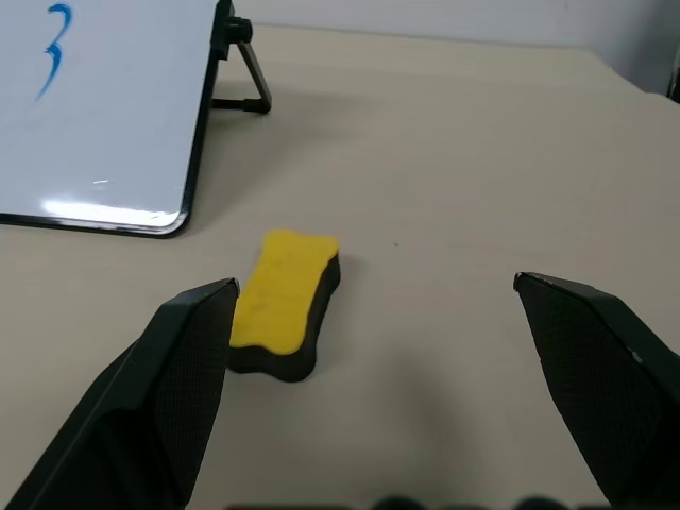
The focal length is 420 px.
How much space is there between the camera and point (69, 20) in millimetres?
236

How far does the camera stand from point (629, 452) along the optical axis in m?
0.066

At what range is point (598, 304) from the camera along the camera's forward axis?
7.5 cm

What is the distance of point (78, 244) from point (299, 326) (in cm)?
12.8

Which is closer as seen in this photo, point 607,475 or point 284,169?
point 607,475

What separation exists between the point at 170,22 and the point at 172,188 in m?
0.103

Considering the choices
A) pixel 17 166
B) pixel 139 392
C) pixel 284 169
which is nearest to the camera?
pixel 139 392

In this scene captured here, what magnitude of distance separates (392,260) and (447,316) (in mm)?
42

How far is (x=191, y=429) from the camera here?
0.240ft

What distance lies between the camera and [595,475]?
74 mm

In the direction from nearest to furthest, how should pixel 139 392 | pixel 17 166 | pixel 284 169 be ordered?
1. pixel 139 392
2. pixel 17 166
3. pixel 284 169

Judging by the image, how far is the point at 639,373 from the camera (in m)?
0.064

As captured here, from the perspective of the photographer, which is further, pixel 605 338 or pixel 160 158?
pixel 160 158

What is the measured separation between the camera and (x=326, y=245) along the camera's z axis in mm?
191

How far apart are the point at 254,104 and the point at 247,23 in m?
0.091

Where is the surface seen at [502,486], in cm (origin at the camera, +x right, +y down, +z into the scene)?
(5.2, 7.2, 12.9)

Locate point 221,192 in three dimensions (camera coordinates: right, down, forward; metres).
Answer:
(-0.068, -0.037, 0.250)

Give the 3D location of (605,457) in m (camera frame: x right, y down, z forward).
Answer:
(0.047, 0.035, 0.071)

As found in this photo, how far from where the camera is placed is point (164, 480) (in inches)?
2.64

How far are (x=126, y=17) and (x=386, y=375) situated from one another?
244mm

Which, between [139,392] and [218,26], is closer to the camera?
[139,392]

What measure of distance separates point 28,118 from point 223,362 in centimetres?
21.4

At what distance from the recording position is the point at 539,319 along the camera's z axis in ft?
0.310
